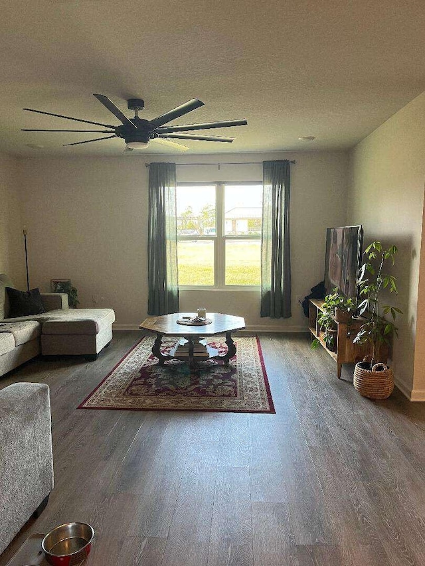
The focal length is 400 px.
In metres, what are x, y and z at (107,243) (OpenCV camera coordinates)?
(-1.61, -0.60, 6.15)

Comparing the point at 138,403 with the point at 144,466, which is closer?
the point at 144,466

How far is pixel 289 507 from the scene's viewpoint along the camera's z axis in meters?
2.12

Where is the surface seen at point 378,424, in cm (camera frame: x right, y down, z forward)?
(126, 108, 304)

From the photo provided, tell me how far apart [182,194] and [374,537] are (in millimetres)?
5028

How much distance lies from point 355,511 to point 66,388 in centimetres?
275

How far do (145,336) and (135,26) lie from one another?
421 cm

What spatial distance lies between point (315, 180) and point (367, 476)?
434 centimetres

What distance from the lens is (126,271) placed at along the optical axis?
20.2ft

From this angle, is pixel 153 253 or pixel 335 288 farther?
pixel 153 253

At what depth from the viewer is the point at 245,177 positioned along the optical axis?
19.4ft

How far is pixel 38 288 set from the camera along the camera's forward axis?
18.7ft

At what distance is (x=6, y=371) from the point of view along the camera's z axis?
4059 millimetres

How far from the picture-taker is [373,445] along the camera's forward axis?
9.00 feet

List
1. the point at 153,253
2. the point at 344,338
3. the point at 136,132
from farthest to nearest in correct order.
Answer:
1. the point at 153,253
2. the point at 344,338
3. the point at 136,132

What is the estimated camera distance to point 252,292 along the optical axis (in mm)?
6062

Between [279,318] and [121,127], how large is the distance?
12.3 ft

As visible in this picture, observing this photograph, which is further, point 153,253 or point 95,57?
point 153,253

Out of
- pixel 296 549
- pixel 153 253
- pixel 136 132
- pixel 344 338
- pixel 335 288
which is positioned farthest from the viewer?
pixel 153 253

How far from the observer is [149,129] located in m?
3.19

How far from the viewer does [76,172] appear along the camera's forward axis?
6.04 m

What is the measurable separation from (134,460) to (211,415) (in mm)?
829

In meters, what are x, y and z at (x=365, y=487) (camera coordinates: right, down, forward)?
(0.88, 1.17, 2.30)
